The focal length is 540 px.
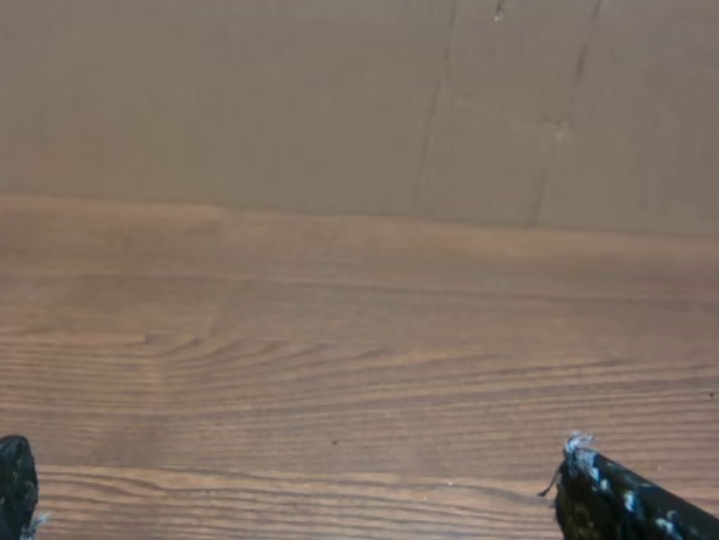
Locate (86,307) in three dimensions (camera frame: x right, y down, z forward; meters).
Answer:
(-0.216, 0.030, 0.403)

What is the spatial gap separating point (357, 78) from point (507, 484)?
0.42 meters

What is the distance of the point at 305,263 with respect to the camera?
512mm

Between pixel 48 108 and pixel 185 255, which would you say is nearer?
pixel 185 255

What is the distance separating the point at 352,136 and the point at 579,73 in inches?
9.71

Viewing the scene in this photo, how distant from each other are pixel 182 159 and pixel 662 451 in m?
0.51

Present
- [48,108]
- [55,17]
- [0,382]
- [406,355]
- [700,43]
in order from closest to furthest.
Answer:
[0,382] → [406,355] → [55,17] → [48,108] → [700,43]

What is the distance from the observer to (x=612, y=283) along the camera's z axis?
55.7 centimetres

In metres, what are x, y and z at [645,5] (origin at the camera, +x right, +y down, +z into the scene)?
(0.283, -0.263, 0.567)

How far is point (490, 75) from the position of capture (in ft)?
1.90

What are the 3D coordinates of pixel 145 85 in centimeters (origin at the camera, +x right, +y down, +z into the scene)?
(-22.3, -19.3, 54.1)

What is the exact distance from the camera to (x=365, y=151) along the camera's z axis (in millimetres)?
602

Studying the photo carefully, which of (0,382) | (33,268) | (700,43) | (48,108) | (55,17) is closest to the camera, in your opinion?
(0,382)

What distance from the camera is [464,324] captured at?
0.45 meters

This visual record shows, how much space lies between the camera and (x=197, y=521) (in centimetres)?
26.1

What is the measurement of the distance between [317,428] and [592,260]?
39.9 centimetres

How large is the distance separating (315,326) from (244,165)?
0.823 feet

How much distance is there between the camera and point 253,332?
1.329 feet

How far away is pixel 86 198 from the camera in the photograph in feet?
1.91

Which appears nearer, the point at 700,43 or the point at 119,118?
the point at 119,118

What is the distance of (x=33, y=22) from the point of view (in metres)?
0.50

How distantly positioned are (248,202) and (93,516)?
1.353ft

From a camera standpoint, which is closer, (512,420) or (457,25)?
(512,420)
